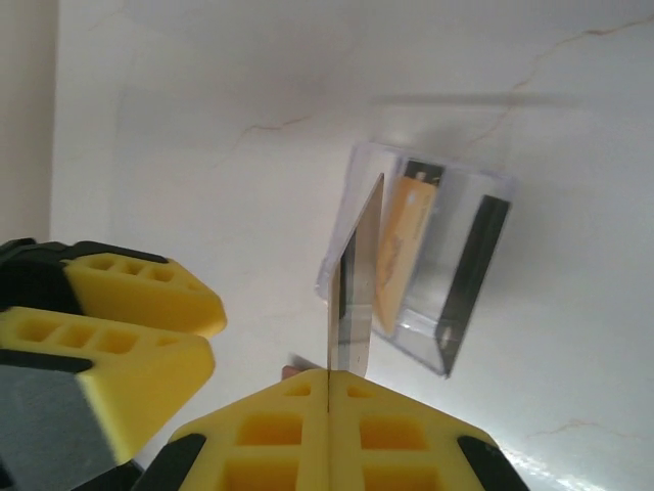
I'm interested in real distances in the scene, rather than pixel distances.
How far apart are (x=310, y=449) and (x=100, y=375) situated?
0.077 meters

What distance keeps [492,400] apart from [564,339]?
5.9cm

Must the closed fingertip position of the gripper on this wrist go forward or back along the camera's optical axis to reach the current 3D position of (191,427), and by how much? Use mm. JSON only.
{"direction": "back", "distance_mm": 28}

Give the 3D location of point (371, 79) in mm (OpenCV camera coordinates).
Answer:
(33, -119, 285)

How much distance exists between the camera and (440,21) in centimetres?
25.5

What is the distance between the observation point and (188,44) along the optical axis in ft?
1.313

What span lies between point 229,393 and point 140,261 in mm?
261

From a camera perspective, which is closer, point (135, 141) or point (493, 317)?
point (493, 317)

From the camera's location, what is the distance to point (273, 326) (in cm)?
35.1

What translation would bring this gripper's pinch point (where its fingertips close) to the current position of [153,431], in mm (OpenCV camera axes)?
(-55, 24, 30)

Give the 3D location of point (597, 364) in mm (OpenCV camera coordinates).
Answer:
(148, 64, 215)

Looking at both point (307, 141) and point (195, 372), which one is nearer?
point (195, 372)

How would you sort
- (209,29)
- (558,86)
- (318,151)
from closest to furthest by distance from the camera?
(558,86) → (318,151) → (209,29)

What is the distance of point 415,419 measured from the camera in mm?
69

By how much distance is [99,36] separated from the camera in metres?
0.499

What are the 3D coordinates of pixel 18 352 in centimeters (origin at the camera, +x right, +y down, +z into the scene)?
(-8.3, 2.9, 10.8)

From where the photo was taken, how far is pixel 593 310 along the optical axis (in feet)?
0.707

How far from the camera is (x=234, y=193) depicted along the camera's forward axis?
0.371m

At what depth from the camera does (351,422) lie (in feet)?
0.222

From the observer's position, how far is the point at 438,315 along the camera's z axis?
0.265 meters

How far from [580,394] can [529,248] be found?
85mm

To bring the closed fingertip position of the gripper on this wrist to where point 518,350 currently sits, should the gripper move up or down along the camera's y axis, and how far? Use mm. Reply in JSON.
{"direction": "down", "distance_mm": 29}

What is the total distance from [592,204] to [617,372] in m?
0.090

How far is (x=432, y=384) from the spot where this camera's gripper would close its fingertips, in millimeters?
199

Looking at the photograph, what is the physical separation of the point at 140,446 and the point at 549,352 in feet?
0.702

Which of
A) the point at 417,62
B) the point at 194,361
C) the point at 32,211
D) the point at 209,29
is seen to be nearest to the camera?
the point at 194,361

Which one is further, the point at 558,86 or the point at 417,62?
the point at 417,62
